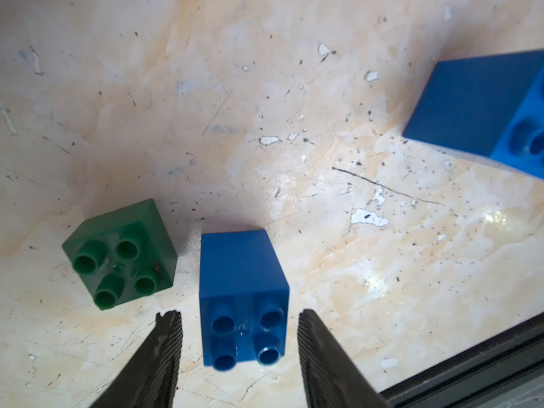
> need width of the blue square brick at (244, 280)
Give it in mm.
31
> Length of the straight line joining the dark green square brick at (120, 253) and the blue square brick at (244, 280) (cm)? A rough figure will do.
5
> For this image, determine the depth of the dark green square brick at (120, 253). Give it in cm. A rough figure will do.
9
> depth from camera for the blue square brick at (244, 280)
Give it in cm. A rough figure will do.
9
